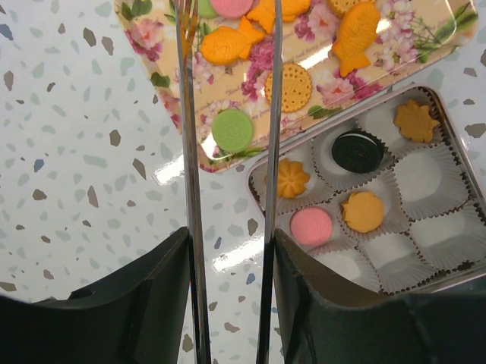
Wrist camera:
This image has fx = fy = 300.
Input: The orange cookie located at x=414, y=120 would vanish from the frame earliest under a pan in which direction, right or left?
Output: left
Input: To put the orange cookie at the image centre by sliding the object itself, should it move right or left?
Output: left
